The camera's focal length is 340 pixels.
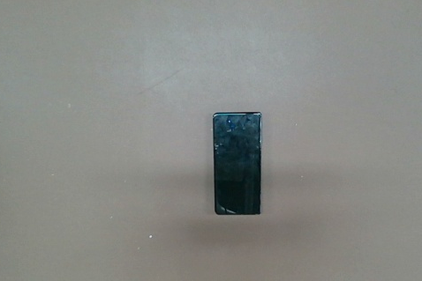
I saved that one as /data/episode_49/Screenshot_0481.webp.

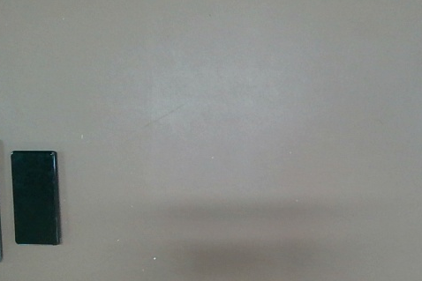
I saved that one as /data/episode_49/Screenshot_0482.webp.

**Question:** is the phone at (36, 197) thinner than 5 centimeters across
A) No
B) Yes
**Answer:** A

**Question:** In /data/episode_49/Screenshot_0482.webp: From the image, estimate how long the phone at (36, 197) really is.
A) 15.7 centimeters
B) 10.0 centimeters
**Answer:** A

